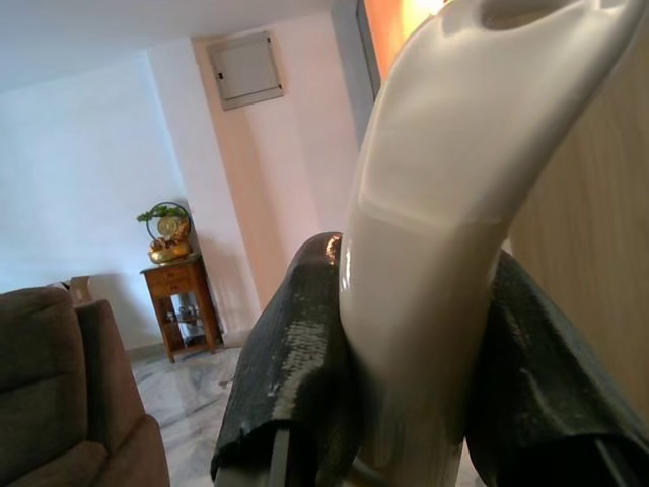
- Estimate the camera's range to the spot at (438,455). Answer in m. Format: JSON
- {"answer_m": 0.068}
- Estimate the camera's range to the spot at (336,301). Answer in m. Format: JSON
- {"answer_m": 0.061}
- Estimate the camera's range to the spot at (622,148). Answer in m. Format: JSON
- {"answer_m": 1.008}
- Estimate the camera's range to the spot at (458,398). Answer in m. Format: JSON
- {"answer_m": 0.063}
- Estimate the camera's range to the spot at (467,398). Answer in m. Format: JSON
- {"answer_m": 0.063}
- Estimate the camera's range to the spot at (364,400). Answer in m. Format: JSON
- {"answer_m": 0.063}
